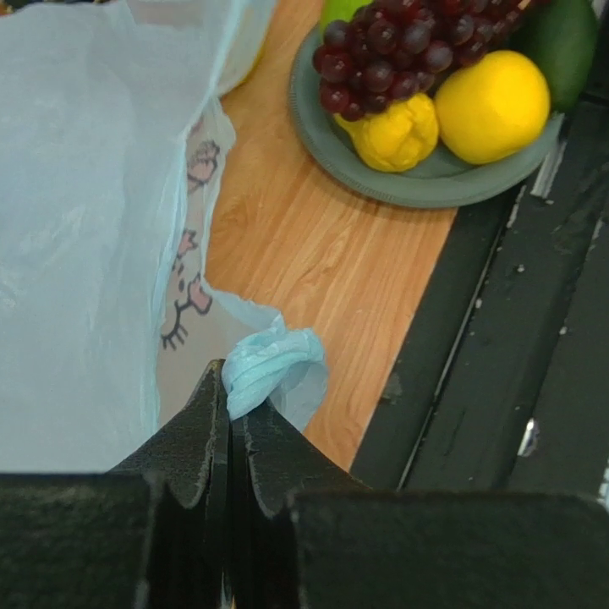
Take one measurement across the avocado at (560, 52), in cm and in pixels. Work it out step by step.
True size: about 6.0 cm
Opposite edges: (511, 40), (592, 60)
Size in pixels = sqrt((592 - 511)^2 + (60 - 40)^2) = 83 px
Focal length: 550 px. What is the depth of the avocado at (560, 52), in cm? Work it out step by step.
Depth = focal length * true size / size in pixels = 550 * 6.0 / 83 = 39.8 cm
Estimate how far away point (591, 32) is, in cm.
39.8
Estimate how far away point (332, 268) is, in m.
0.432
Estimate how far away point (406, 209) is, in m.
0.441
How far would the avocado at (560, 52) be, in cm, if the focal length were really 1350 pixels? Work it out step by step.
Depth = focal length * true size / size in pixels = 1350 * 6.0 / 83 = 97.6 cm
